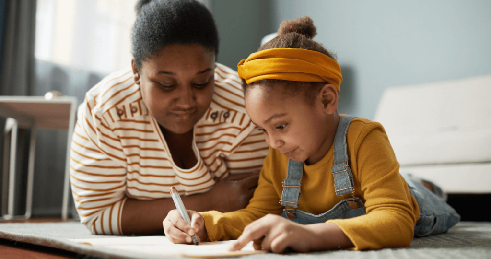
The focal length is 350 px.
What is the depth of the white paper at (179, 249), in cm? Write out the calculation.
Endpoints: (68, 240), (263, 251)
True size: about 31.4 cm
Size in the image = sqrt((263 - 68)^2 + (251 - 240)^2) = 195 px
Depth = focal length * true size / size in the image = 350 * 31.4 / 195 = 56.4 cm
